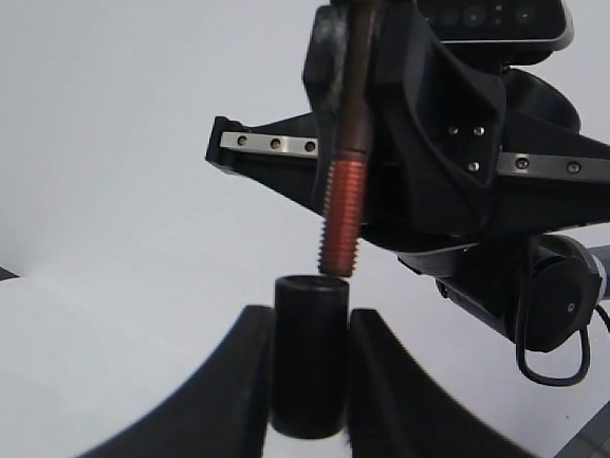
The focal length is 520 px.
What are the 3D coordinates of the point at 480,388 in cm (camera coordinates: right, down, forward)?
(23.2, 21.1, 70.7)

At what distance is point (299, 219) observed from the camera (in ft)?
2.366

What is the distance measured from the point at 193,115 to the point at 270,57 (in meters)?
0.134

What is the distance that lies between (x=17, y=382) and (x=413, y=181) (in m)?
0.560

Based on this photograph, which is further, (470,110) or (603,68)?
(603,68)

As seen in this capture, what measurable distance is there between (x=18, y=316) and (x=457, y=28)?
67.1 centimetres

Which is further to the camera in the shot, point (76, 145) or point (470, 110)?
point (76, 145)

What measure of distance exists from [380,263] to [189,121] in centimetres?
33.0

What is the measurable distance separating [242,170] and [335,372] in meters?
0.117

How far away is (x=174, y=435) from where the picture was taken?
6.9cm

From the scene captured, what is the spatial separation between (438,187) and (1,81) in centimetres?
80.6

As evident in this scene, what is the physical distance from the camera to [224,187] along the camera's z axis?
0.732 metres

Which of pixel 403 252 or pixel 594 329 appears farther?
pixel 594 329

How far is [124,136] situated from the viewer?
745 millimetres

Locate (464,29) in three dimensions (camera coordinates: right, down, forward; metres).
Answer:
(0.067, -0.084, 0.217)

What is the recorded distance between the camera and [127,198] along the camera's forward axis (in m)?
0.758

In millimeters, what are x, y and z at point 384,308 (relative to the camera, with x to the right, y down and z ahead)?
(107, 107, 713)

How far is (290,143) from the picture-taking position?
20.3 centimetres

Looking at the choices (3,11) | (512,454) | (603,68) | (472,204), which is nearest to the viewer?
(512,454)

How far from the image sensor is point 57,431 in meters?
0.521

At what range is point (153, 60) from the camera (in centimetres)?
72.2

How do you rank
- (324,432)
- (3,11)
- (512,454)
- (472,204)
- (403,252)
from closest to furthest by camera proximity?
(512,454), (324,432), (472,204), (403,252), (3,11)

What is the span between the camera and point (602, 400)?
2.262ft
